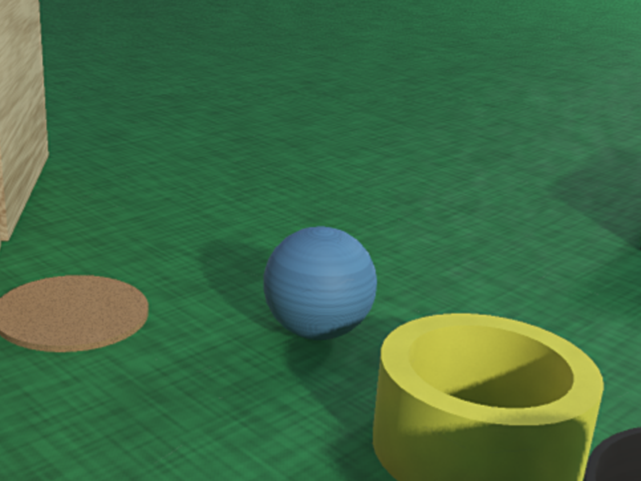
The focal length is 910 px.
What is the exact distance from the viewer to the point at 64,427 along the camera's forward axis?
1.443 ft

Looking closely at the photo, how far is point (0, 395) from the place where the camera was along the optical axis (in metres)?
0.462

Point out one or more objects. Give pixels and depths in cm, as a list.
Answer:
- coaster (69, 314): 54.0 cm
- ball (320, 283): 50.2 cm

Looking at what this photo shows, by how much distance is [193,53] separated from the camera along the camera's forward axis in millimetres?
1296

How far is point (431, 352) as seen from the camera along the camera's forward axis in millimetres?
465

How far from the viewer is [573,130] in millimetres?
1013

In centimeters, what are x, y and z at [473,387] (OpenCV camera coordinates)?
(8.0, 7.7, 48.1)

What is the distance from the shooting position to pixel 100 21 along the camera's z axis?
150.2 centimetres

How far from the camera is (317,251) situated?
0.508 meters

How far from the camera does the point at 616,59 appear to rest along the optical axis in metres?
1.407
